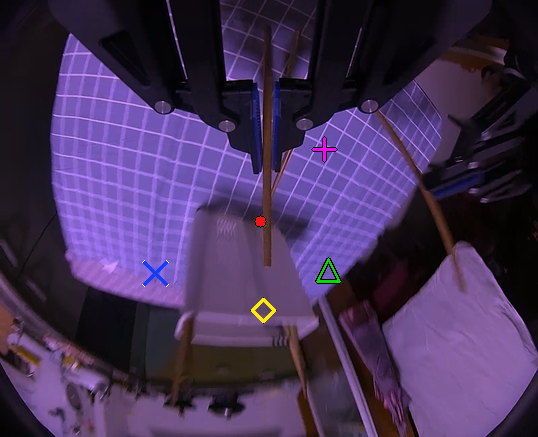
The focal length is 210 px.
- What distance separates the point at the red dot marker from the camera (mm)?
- 303 mm
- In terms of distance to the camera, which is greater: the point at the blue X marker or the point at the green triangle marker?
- the point at the green triangle marker
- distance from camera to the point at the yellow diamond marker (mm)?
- 180 mm
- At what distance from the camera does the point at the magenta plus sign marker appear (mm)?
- 253 mm
